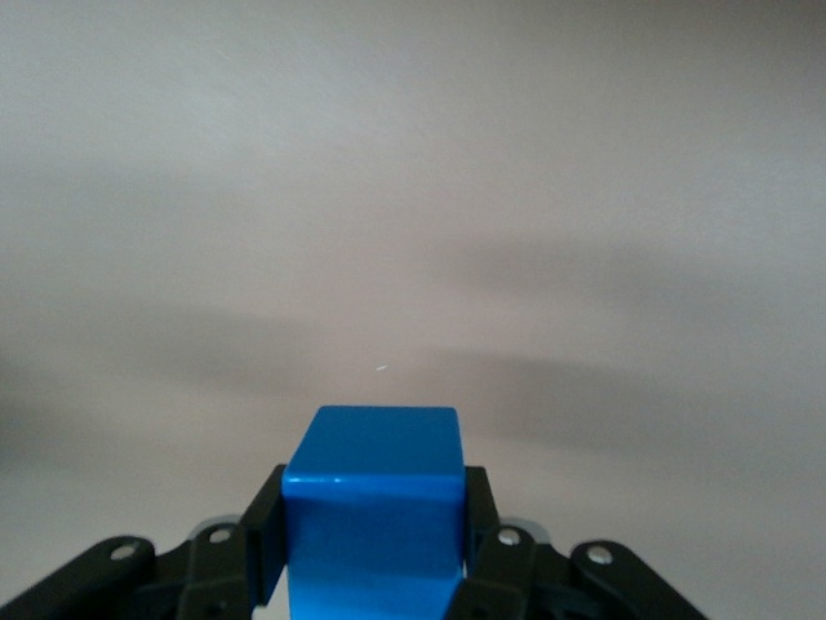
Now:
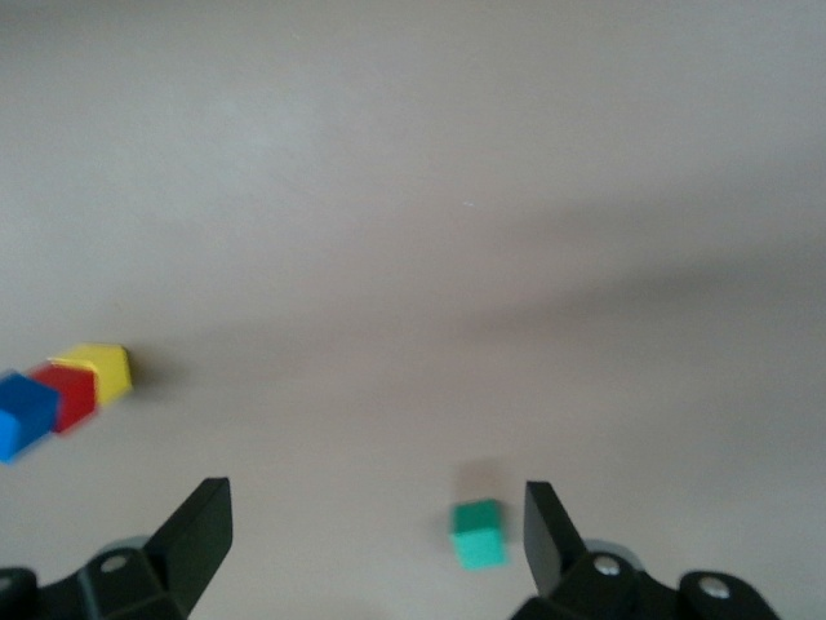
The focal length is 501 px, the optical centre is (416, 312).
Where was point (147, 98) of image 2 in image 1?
out of view
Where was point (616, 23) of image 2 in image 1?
[657, 227]
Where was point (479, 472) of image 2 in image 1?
out of view
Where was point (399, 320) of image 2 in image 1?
[240, 473]
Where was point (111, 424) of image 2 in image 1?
out of view
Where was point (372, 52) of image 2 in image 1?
[323, 123]
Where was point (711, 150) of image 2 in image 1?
[709, 427]
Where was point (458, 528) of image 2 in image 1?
out of view
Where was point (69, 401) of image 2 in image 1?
out of view
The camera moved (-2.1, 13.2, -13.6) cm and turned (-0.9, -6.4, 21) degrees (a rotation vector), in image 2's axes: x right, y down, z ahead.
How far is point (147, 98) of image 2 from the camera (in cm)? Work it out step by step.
Same point in image 1: out of view, so can't triangulate
Estimated depth ≈ 46.2 cm
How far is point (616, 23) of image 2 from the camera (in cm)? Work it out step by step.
Same point in image 1: (657, 227)
Lens distortion: small
With the camera's turn undone = (657, 227) rotated by (0.9, 6.4, -21) degrees = (678, 117)
Parallax in y = 117 - 23 = 94 px
Pixels from centre = 117 - 312 = -195 px
Depth = (focal length * move down - pixels from centre * move ahead) / parallax = (501 * 13.2 - (-195) * (-13.6)) / 94 = (6613.2 - 2652) / 94 = 3961.2 / 94 = 42.1 cm
